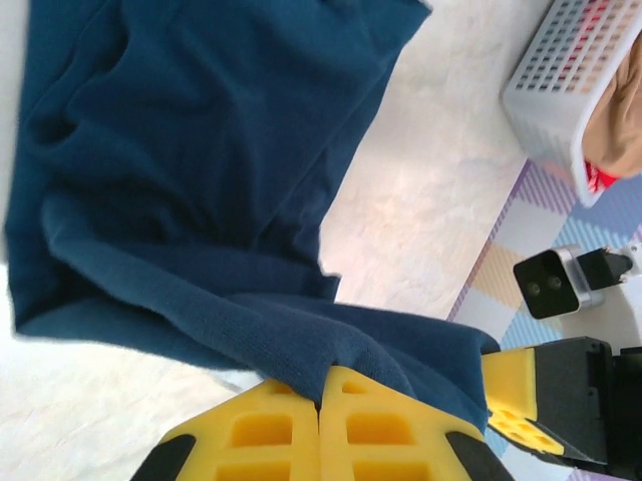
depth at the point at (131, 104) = 19 cm.
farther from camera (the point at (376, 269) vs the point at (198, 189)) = The point at (376, 269).
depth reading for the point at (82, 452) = 27 cm.
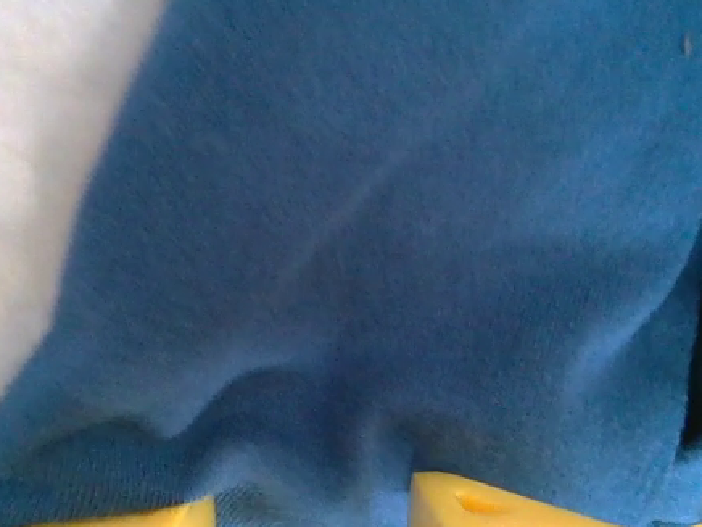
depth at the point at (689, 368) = 11 cm.
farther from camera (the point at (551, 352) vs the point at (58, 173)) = The point at (551, 352).
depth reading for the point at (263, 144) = 7 cm.
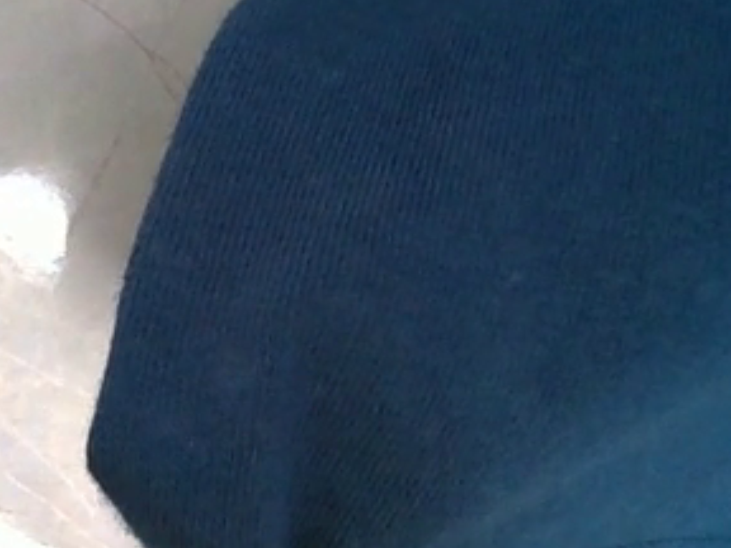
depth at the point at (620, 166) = 12 cm.
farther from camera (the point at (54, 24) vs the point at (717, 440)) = The point at (717, 440).
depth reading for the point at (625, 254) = 12 cm.
